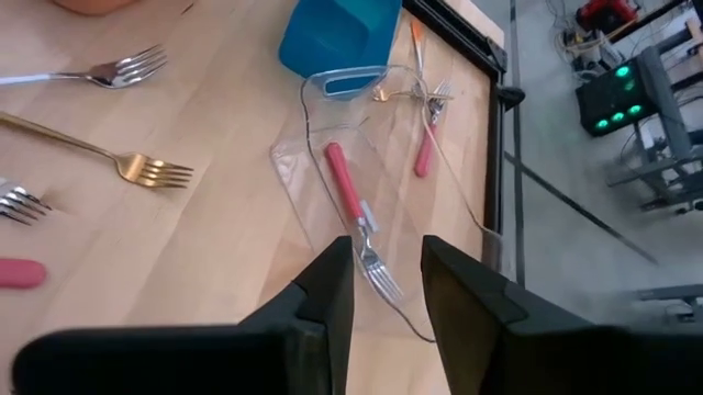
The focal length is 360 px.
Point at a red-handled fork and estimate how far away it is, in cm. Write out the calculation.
Pixel: (379, 278)
Edges: (327, 147), (391, 302)
Apparent size = √((391 − 327)² + (302 − 147)²) = 168 px
Real size ≈ 19.5 cm
Depth = focal length × real size / apparent size = 360 × 19.5 / 168 = 41.8 cm
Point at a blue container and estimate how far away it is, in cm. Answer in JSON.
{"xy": [341, 31], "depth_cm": 51.3}
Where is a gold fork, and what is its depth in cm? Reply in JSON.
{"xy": [145, 170], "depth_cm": 31.1}
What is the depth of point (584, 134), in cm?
317.6
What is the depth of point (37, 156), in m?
0.275
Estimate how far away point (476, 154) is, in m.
0.594
